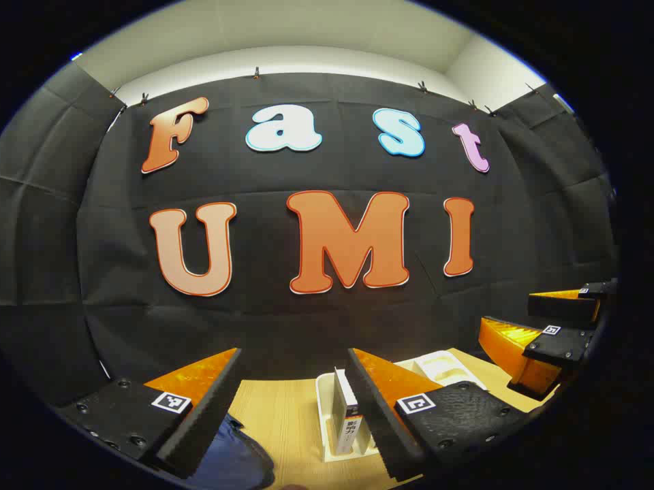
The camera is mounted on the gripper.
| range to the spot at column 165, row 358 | 51.5 centimetres |
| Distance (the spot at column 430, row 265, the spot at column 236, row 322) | 64.1 centimetres |
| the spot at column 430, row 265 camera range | 64.3 centimetres |
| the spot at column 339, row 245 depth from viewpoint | 61.0 centimetres |
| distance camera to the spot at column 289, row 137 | 58.6 centimetres |
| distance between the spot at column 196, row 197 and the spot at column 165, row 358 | 66.0 centimetres |
